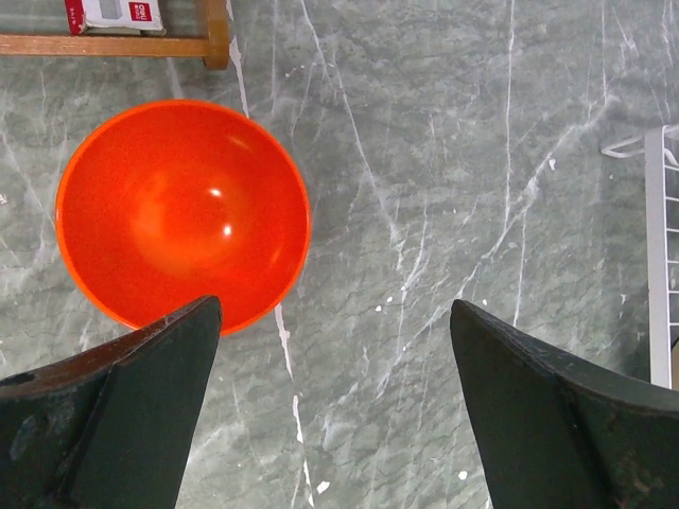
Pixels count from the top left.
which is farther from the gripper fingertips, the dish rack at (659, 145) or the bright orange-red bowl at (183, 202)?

The dish rack.

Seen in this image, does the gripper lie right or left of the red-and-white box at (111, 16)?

Right.

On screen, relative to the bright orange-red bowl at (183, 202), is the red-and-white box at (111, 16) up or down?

Up.

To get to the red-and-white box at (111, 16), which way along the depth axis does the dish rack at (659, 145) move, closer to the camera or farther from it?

Closer.

